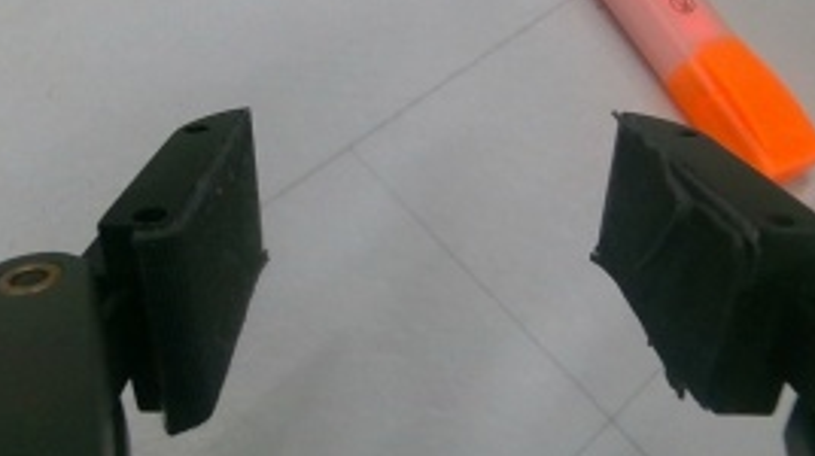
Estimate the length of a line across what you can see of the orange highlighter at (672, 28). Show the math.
Physical size ≈ 2.3 cm
Edge pixels: (644, 54), (706, 0)
Size in pixels = √((706 − 644)² + (54 − 0)²) = 82 px
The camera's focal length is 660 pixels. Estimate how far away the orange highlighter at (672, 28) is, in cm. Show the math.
Depth = focal length × physical size ÷ size in pixels = 660 × 2.3 ÷ 82 = 18.5 cm
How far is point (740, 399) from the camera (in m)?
0.084
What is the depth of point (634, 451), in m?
0.144
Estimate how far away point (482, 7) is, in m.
0.201
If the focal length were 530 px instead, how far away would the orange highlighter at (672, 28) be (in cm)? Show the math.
Depth = focal length × physical size ÷ size in pixels = 530 × 2.3 ÷ 82 = 14.9 cm
